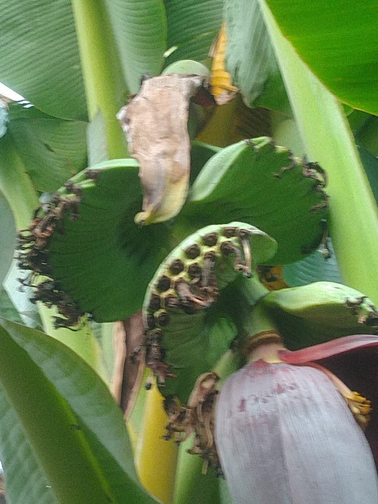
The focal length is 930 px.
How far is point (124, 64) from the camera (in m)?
1.062
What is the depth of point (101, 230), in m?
0.815
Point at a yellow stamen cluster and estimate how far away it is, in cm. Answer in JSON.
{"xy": [359, 408], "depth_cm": 67.4}
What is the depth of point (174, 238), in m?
0.818
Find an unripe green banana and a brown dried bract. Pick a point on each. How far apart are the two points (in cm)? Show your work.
Unripe green banana: pixel (196, 300), depth ≈ 67.6 cm
Brown dried bract: pixel (161, 141), depth ≈ 77.6 cm
Offset in the image plane ≈ 13.0 cm
Depth offset = 77.6 - 67.6 = 10.0 cm
Distance = √(offset in the image plane² + depth offset²) = √(13.0² + 10.0²) = 16.4 cm
